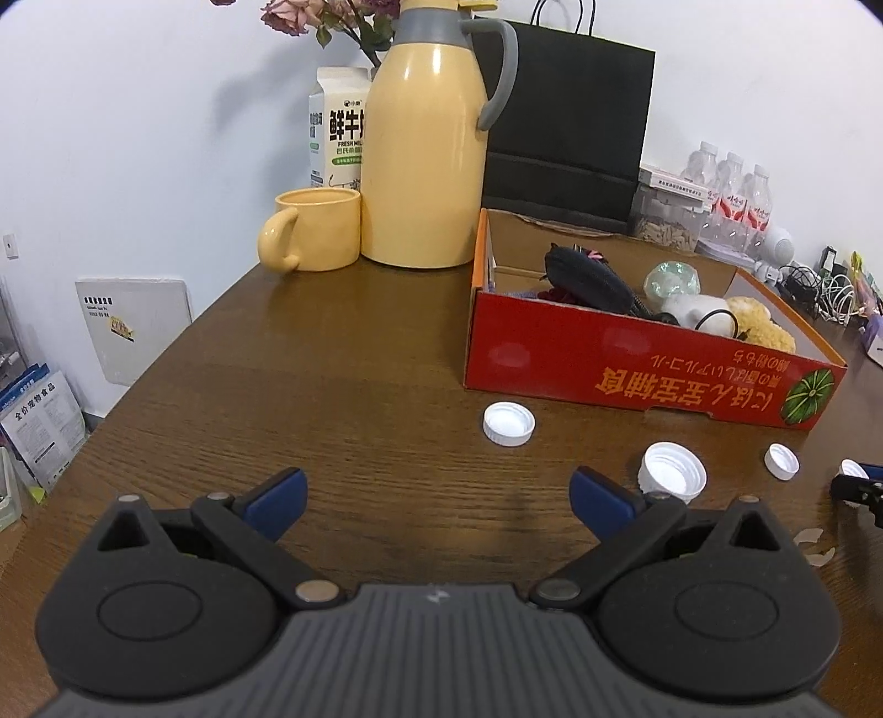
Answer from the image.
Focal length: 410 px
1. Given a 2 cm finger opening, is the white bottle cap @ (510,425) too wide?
Yes.
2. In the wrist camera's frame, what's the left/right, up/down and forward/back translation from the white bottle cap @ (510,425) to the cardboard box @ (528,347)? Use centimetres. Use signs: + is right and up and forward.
[1.3, 4.5, 1.2]
